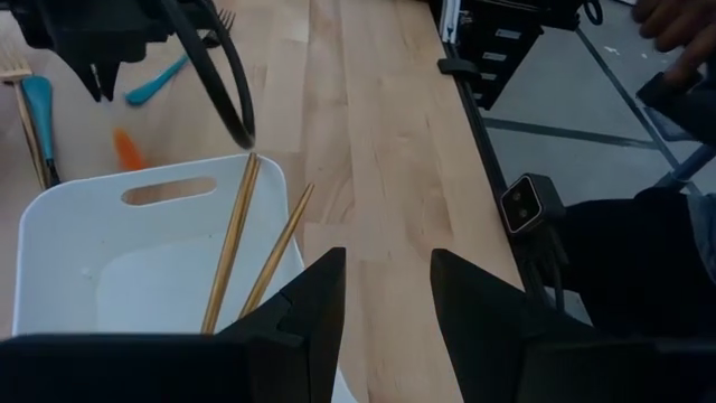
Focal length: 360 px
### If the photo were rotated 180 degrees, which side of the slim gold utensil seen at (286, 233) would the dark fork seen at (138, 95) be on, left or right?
Right

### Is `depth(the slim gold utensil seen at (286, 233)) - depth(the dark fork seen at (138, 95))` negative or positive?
Negative

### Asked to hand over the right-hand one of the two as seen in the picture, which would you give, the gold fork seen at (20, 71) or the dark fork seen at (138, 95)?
The dark fork

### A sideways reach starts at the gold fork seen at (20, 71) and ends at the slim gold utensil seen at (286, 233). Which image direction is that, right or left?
Right

